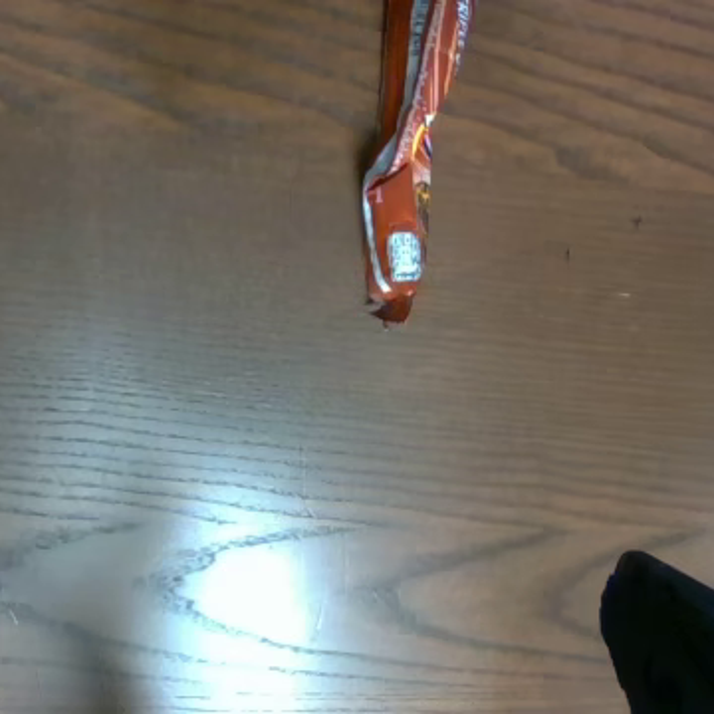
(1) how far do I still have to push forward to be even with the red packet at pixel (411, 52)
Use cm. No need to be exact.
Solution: The red packet at pixel (411, 52): 21 centimeters.
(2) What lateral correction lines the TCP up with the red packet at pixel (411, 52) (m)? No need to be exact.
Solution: 0.05 meters to the right, roughly.
